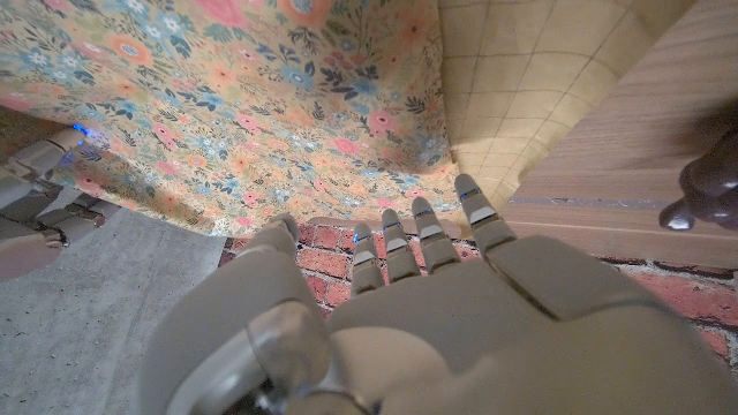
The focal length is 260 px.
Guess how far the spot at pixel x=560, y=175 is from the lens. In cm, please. 24.1
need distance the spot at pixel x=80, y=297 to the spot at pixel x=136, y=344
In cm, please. 21.4
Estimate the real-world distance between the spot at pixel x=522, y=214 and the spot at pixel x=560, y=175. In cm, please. 12.8
